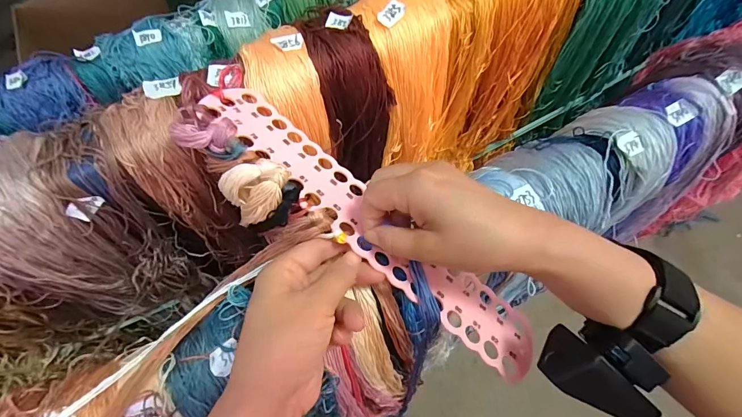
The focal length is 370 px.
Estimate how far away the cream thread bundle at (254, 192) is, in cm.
25.0
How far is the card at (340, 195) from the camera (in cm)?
27.0
